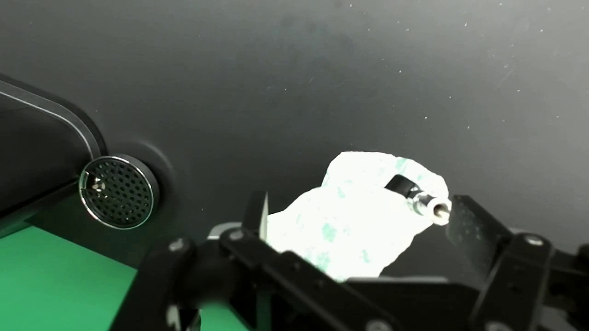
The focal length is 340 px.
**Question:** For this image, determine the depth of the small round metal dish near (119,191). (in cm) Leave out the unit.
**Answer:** 39.4

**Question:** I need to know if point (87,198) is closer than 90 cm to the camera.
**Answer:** Yes

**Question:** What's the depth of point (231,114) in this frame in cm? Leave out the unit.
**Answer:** 38.1

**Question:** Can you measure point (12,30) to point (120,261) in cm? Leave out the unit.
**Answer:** 30.4

